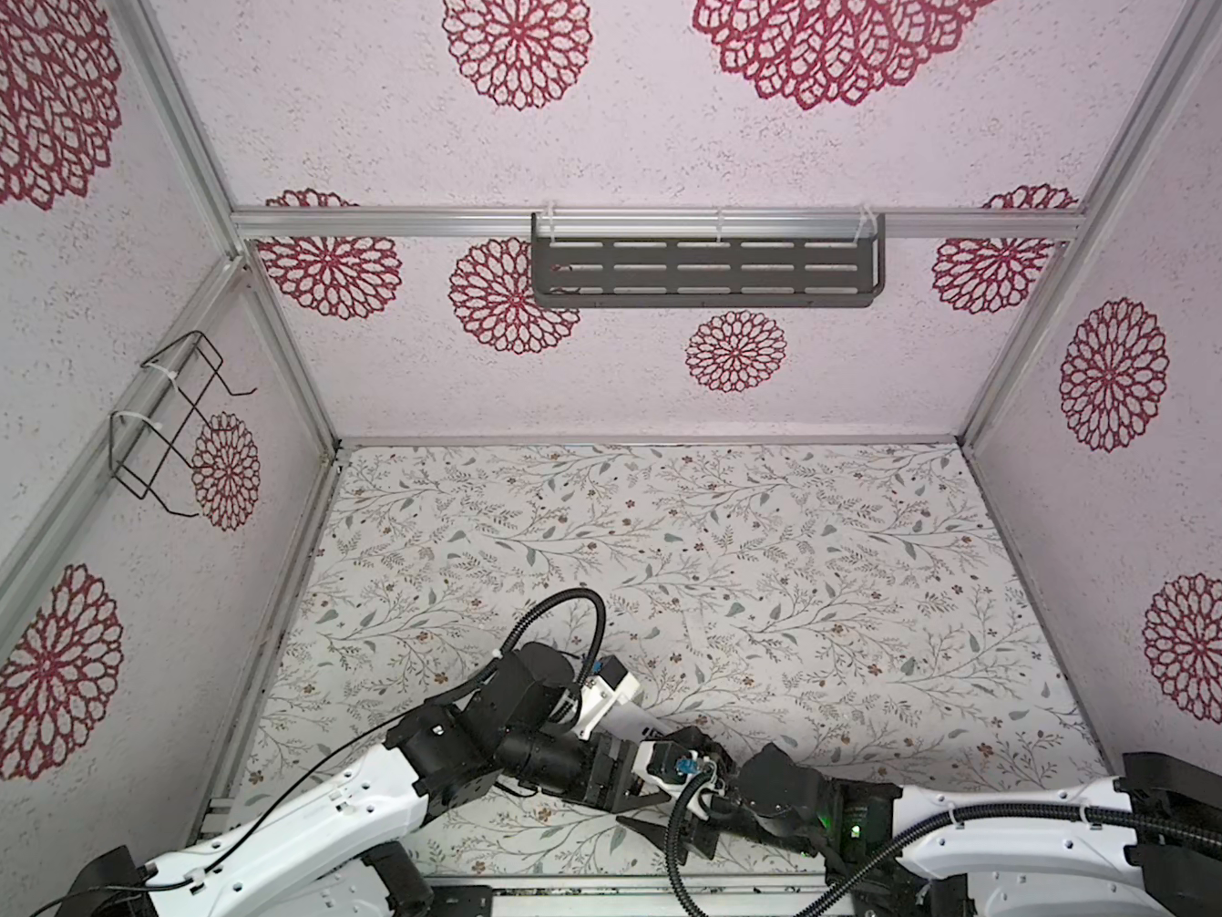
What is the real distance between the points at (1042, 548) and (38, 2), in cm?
143.0
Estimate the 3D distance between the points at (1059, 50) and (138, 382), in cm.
115.2
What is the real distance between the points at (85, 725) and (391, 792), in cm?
43.6
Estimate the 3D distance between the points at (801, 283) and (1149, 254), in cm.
43.1
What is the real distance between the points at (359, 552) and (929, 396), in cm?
101.8
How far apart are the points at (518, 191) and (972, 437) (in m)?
0.91
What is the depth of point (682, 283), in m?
0.95
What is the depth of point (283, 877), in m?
0.47
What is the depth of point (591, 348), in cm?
113.8
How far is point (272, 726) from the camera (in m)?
0.90
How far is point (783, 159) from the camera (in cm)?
90.2
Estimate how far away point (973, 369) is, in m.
1.17
